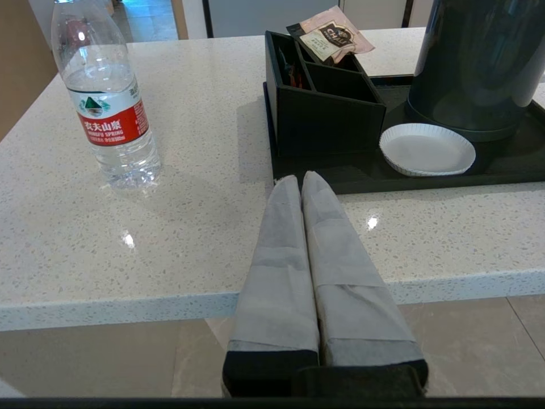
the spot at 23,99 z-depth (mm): 2282
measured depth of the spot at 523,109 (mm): 443
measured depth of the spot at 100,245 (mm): 354
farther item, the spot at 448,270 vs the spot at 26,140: spot at 26,140
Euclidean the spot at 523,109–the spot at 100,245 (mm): 495
